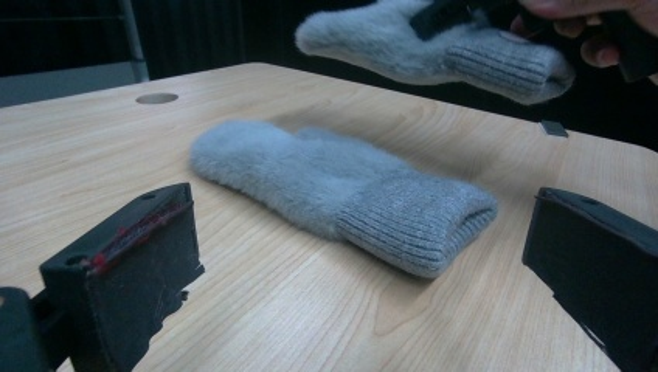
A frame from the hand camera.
**distance camera the spot at pixel (533, 34)
(in millimetres)**
208

**Work out how far the spot at pixel (216, 154) is from the spot at pixel (31, 234). (in millimetres)**
118

**What's the depth to the spot at pixel (31, 234) (millimetres)?**
194

**camera to the spot at pixel (78, 185) distance pls
(in millimetres)**
243

